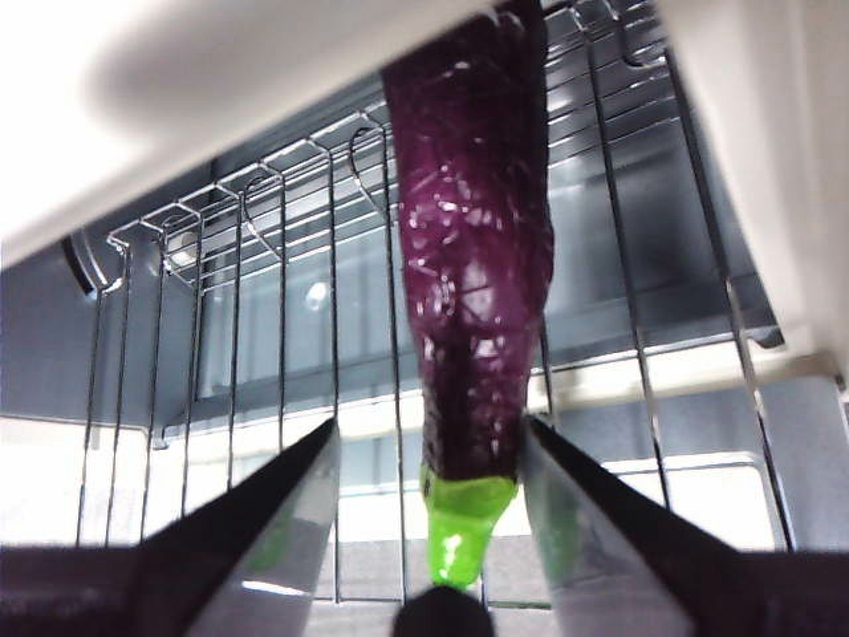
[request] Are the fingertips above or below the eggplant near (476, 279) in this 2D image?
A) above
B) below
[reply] B
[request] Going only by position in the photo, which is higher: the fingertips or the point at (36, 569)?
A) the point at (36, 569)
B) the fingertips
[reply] B
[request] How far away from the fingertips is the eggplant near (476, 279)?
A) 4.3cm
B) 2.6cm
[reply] A
